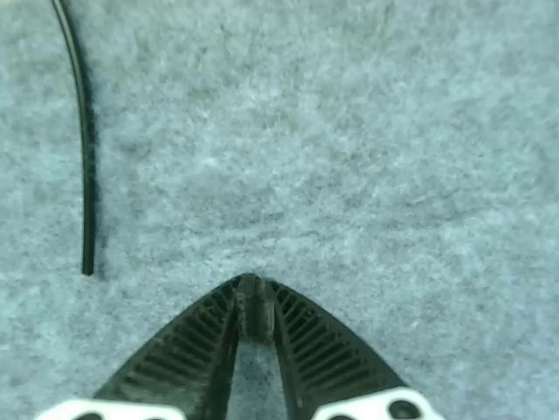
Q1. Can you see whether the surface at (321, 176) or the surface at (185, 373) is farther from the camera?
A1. the surface at (321, 176)

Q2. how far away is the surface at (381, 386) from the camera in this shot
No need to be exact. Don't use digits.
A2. eight centimetres

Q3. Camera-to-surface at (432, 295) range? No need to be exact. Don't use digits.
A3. twelve centimetres

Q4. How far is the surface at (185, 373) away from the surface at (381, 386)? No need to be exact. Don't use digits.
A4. four centimetres

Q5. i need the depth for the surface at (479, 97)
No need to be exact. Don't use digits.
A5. eleven centimetres

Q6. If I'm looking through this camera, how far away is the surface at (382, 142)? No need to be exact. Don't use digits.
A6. eleven centimetres

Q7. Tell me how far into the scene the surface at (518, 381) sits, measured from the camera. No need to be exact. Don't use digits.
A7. twelve centimetres

